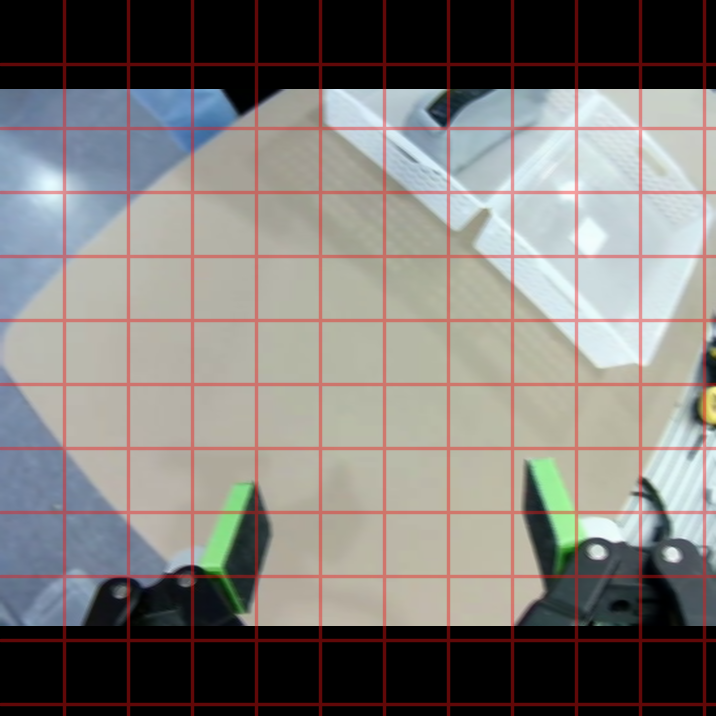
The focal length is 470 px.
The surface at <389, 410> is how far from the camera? 42.6 cm.
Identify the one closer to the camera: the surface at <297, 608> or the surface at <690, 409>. The surface at <297, 608>.
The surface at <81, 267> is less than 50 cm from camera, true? Yes.
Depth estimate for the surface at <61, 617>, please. 103.5 cm.
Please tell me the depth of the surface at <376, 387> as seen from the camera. 42.8 cm.
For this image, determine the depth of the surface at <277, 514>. 39.0 cm.
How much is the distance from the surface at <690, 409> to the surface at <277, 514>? 66.6 cm.
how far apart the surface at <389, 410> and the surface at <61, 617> 129.3 cm.
